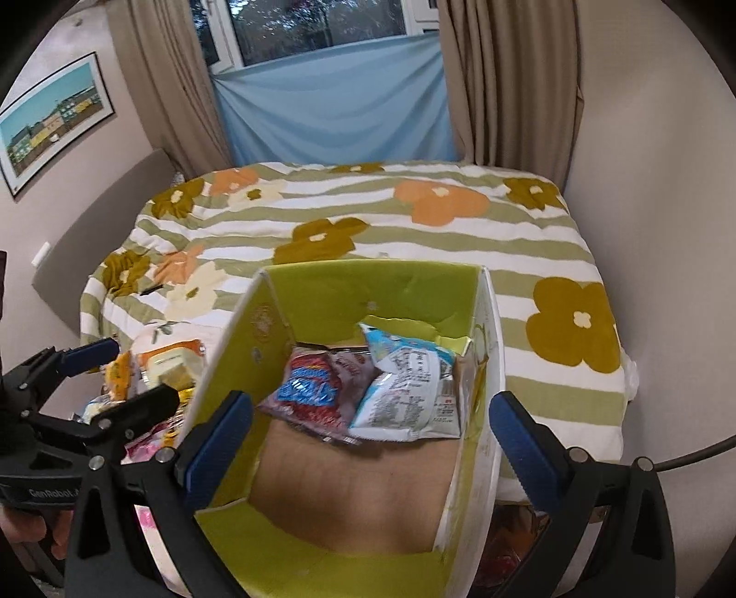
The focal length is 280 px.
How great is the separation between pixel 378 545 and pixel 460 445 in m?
0.137

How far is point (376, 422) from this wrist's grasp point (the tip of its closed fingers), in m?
0.126

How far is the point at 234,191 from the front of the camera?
1091 mm

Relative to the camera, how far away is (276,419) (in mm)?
321

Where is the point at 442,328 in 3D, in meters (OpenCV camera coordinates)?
(0.087, 0.017, 0.326)

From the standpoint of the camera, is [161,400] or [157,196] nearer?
[161,400]

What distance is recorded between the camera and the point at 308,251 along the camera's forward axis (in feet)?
2.560

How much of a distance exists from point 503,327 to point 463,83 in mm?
956

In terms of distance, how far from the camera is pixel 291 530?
234 mm

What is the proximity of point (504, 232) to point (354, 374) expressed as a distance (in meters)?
0.662

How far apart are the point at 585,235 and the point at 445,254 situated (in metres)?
0.661

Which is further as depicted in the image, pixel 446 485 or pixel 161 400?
pixel 446 485

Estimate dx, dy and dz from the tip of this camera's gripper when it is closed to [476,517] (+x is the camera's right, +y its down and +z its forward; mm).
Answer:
(69, 96, 10)

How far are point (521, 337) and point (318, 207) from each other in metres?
0.750

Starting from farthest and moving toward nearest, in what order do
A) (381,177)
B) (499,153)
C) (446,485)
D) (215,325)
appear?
(499,153), (381,177), (215,325), (446,485)

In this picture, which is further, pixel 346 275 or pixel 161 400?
pixel 346 275

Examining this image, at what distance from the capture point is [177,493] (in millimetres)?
51

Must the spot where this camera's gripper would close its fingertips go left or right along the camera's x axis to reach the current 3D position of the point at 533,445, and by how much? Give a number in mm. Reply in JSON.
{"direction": "right", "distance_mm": 51}

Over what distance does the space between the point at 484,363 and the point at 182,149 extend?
5.903 feet

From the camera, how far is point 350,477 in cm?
27.0

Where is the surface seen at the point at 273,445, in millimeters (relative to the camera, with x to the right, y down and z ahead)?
(-115, 159, 301)

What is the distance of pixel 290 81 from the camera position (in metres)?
1.012

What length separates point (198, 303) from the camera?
0.775 m

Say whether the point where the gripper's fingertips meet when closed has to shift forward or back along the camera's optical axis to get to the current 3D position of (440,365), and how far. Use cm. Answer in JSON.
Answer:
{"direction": "forward", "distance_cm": 12.5}

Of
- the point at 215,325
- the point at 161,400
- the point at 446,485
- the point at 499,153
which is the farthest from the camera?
the point at 499,153

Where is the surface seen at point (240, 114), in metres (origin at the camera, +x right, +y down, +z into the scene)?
(-0.716, -1.118, 1.164)

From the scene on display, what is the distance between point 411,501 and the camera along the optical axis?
241mm
